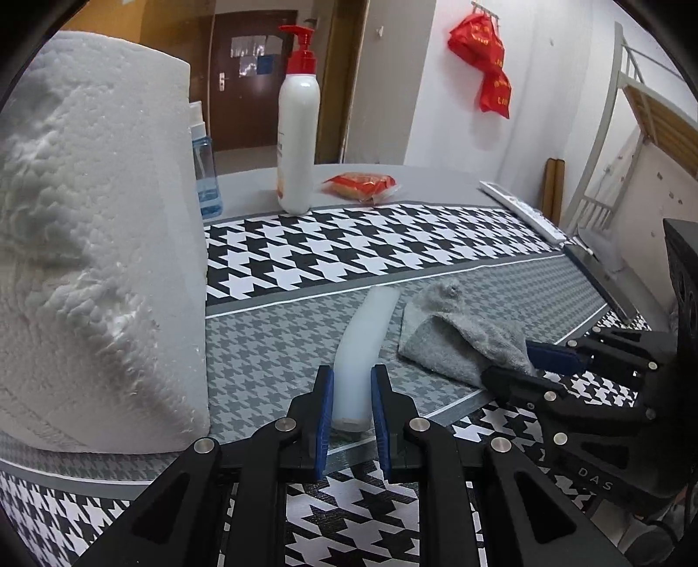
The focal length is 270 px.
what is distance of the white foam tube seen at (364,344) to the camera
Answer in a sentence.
The estimated depth of the white foam tube seen at (364,344) from the camera is 14.1 cm.
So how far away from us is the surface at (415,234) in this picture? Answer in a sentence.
The camera sees the surface at (415,234) at a depth of 26.8 cm.
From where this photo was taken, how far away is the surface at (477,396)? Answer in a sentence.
The depth of the surface at (477,396) is 14.6 cm.
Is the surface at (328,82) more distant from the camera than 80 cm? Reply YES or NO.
YES
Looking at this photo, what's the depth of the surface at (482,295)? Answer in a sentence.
The surface at (482,295) is at a depth of 21.4 cm.
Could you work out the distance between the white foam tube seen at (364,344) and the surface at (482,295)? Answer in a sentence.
From the white foam tube seen at (364,344) to the surface at (482,295) it is 13.2 cm.
